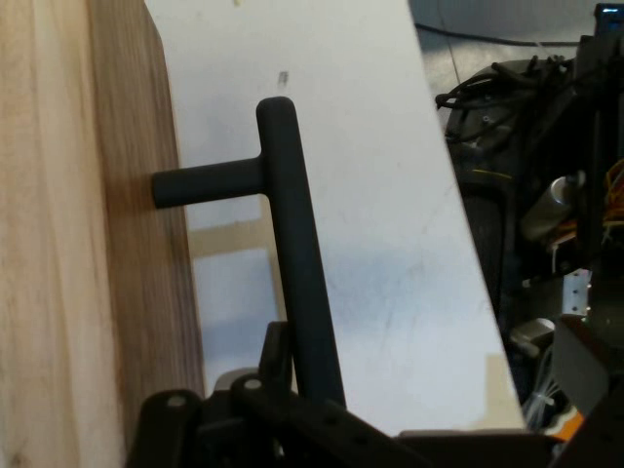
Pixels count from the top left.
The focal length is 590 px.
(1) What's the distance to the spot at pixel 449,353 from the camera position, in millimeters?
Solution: Somewhere near 256 mm.
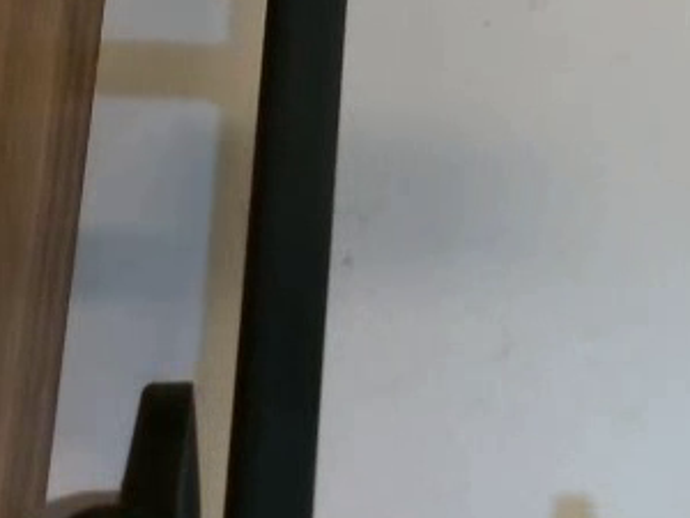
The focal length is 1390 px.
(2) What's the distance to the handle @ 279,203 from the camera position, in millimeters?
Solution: Somewhere near 239 mm.
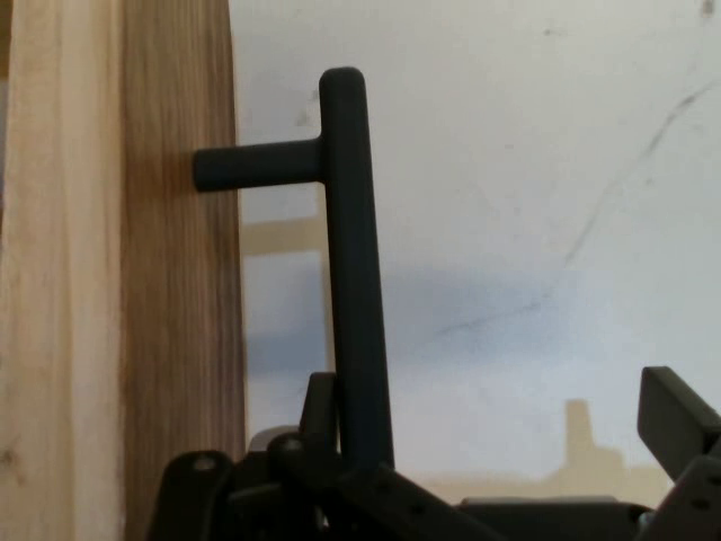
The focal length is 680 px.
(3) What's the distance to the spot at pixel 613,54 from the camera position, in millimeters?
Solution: Somewhere near 279 mm.
